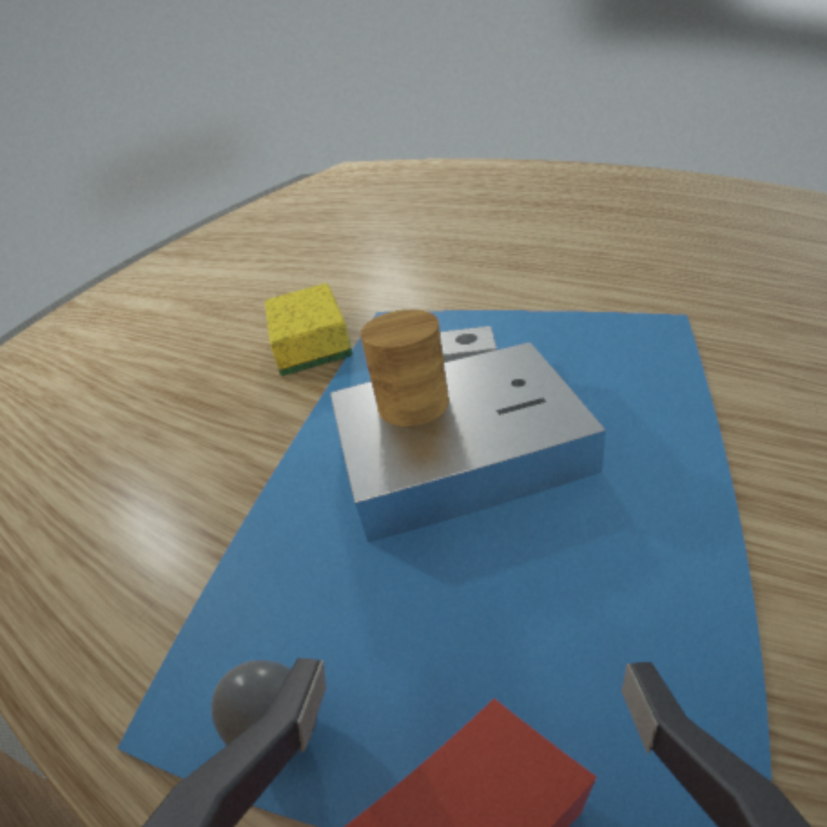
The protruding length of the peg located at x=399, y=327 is 5 cm.
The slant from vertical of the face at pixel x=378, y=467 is 90°.
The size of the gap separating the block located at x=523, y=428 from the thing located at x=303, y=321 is 9 cm.
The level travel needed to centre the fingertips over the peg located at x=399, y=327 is 19 cm.
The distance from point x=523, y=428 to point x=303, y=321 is 23 cm.
